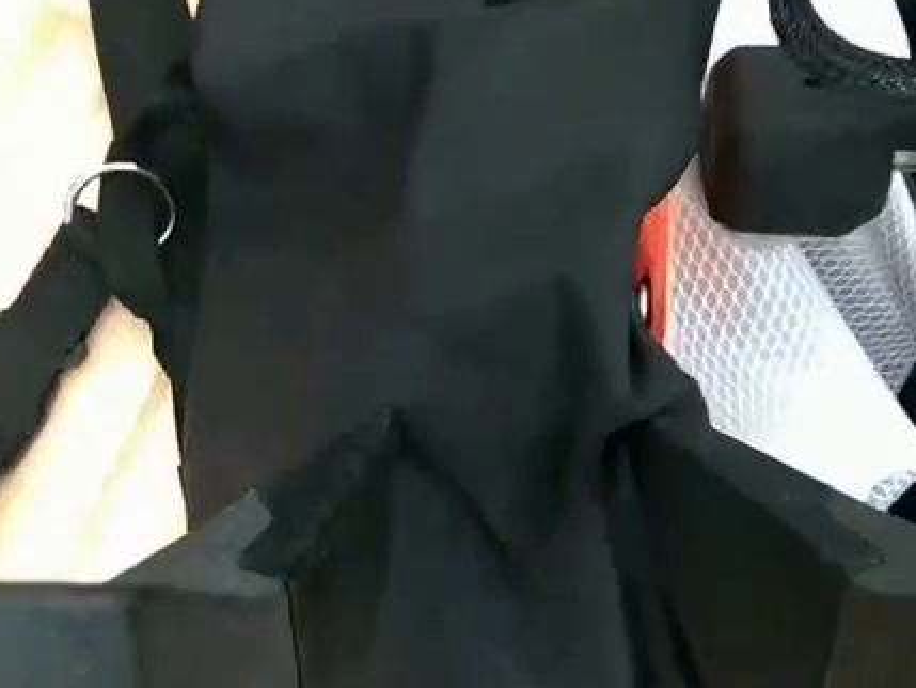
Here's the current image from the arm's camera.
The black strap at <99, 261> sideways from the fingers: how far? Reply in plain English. The side-to-side move that centers the gripper on the black strap at <99, 261> is 14.4 centimetres left.
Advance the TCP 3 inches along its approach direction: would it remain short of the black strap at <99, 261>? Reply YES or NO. YES
